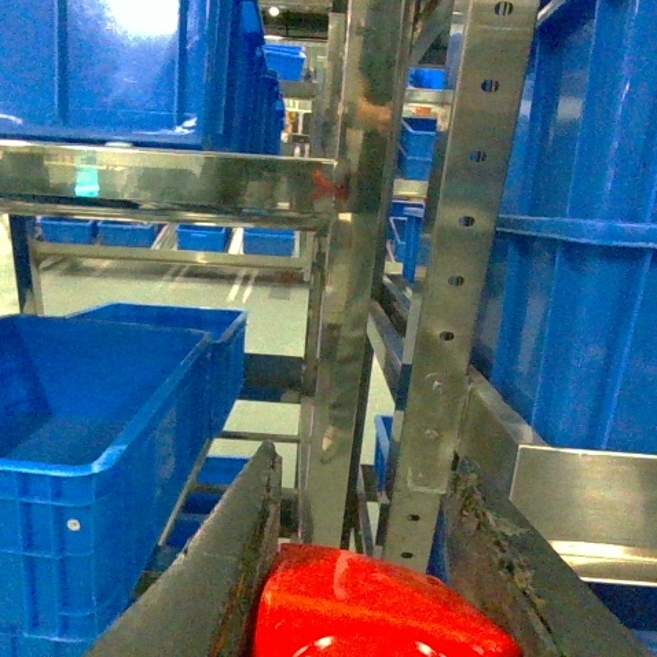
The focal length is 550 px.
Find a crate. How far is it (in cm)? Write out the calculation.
Location: (595, 341)
Edges: (592, 447), (606, 222)
Span in the image = √((606 - 592)² + (447 - 222)²) = 225 px
Actual span ≈ 15.6 cm
Depth = focal length × actual span / span in the image = 550 × 15.6 / 225 = 38.1 cm
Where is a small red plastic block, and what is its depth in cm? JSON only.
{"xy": [333, 602], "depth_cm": 6.8}
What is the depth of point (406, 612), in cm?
6.7
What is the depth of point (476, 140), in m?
0.422
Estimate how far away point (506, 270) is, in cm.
48.4
